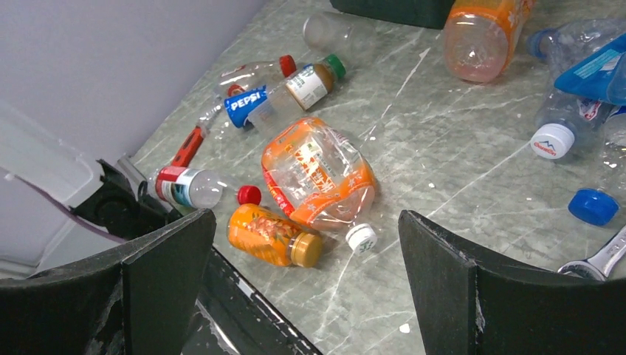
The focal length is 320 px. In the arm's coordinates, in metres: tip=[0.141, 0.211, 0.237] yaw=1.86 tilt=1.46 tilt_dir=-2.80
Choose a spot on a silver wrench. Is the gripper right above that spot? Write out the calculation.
Silver wrench: at (592, 268)
Spot straight below the gripper: (415, 307)
Offset right in the picture ≈ 0.154 m
Offset up in the picture ≈ 0.017 m
Picture right, in the arm's axes = (cos(yaw), sin(yaw)) = (cos(1.86), sin(1.86)) = (-0.285, 0.958)
Picture up, in the arm's axes = (-sin(yaw), cos(yaw)) = (-0.958, -0.285)
Move = offset right · picture right + offset up · picture up = 0.154 · (-0.285, 0.958) + 0.017 · (-0.958, -0.285) = (-0.060, 0.143) m
Target = tip + move = (0.141, 0.211) + (-0.060, 0.143) = (0.081, 0.354) m
Distance to move = √((-0.060)² + 0.143²) = 0.155 m
Lined up (within 0.02 m)? 0.155 ≥ 0.02, so no
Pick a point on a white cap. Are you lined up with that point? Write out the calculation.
White cap: at (553, 140)
Spot straight below the gripper: (415, 307)
Offset right in the picture ≈ 0.159 m
Offset up in the picture ≈ 0.126 m
Picture right, in the arm's axes = (cos(yaw), sin(yaw)) = (cos(1.86), sin(1.86)) = (-0.285, 0.958)
Picture up, in the arm's axes = (-sin(yaw), cos(yaw)) = (-0.958, -0.285)
Move = offset right · picture right + offset up · picture up = 0.159 · (-0.285, 0.958) + 0.126 · (-0.958, -0.285) = (-0.166, 0.116) m
Target = tip + move = (0.141, 0.211) + (-0.166, 0.116) = (-0.025, 0.327) m
Distance to move = √((-0.166)² + 0.116²) = 0.203 m
Lined up (within 0.02 m)? 0.203 ≥ 0.02, so no
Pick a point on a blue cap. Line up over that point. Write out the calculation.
Blue cap: at (594, 207)
Spot straight below the gripper: (415, 307)
Offset right in the picture ≈ 0.168 m
Offset up in the picture ≈ 0.060 m
Picture right, in the arm's axes = (cos(yaw), sin(yaw)) = (cos(1.86), sin(1.86)) = (-0.285, 0.958)
Picture up, in the arm's axes = (-sin(yaw), cos(yaw)) = (-0.958, -0.285)
Move = offset right · picture right + offset up · picture up = 0.168 · (-0.285, 0.958) + 0.060 · (-0.958, -0.285) = (-0.105, 0.144) m
Target = tip + move = (0.141, 0.211) + (-0.105, 0.144) = (0.036, 0.355) m
Distance to move = √((-0.105)² + 0.144²) = 0.178 m
Lined up already (within 0.02 m)? 0.178 ≥ 0.02, so no
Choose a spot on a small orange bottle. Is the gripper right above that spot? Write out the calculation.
Small orange bottle: at (263, 234)
Spot straight below the gripper: (415, 307)
Offset right in the picture ≈ -0.147 m
Offset up in the picture ≈ 0.081 m
Picture right, in the arm's axes = (cos(yaw), sin(yaw)) = (cos(1.86), sin(1.86)) = (-0.285, 0.958)
Picture up, in the arm's axes = (-sin(yaw), cos(yaw)) = (-0.958, -0.285)
Move = offset right · picture right + offset up · picture up = -0.147 · (-0.285, 0.958) + 0.081 · (-0.958, -0.285) = (-0.036, -0.164) m
Target = tip + move = (0.141, 0.211) + (-0.036, -0.164) = (0.105, 0.047) m
Distance to move = √((-0.036)² + (-0.164)²) = 0.168 m
Lined up (within 0.02 m)? 0.168 ≥ 0.02, so no
